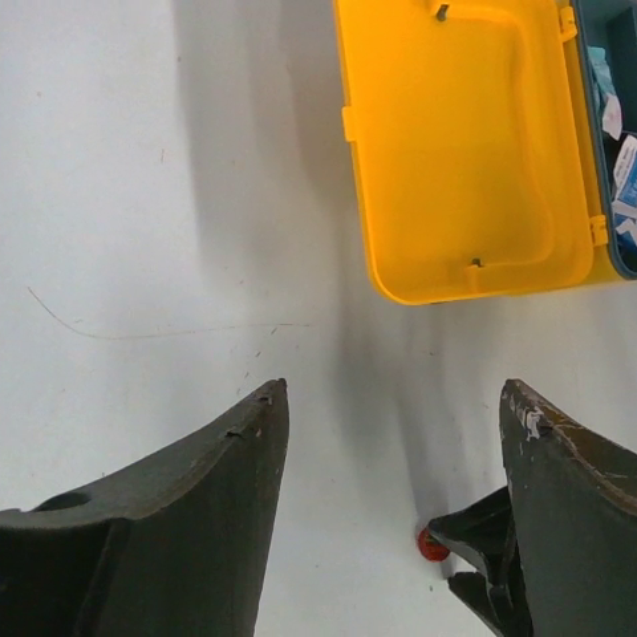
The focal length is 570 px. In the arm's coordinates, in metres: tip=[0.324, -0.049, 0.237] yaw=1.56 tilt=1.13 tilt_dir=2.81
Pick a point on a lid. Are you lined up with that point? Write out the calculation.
Lid: at (458, 112)
Spot straight below the gripper: (183, 403)
Offset right in the picture ~ 0.147 m
Offset up in the picture ~ 0.193 m
Picture right, in the arm's axes = (cos(yaw), sin(yaw)) = (cos(1.56), sin(1.56)) = (0.011, 1.000)
Picture up, in the arm's axes = (-sin(yaw), cos(yaw)) = (-1.000, 0.011)
Move = offset right * picture right + offset up * picture up = 0.147 * (0.011, 1.000) + 0.193 * (-1.000, 0.011) = (-0.191, 0.149) m
New position = tip + move = (0.324, -0.049) + (-0.191, 0.149) = (0.133, 0.100) m
Distance to move = sqrt((-0.191)**2 + 0.149**2) = 0.242 m
Lined up (within 0.02 m)? 0.242 >= 0.02, so no
